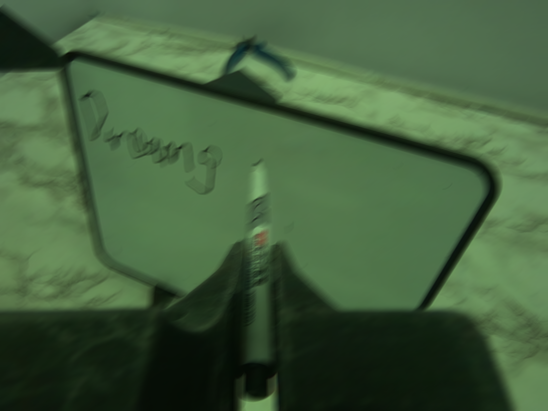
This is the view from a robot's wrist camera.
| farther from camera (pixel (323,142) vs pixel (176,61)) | Pixel (176,61) |
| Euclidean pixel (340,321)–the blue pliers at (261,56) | 65.7 cm |
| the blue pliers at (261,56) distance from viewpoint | 62.2 cm |
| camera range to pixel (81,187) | 42.7 cm |
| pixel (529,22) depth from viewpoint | 48.4 cm |
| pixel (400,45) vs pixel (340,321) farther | Pixel (400,45) |
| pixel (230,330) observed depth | 7.9 cm |
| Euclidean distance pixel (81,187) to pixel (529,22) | 66.8 cm |
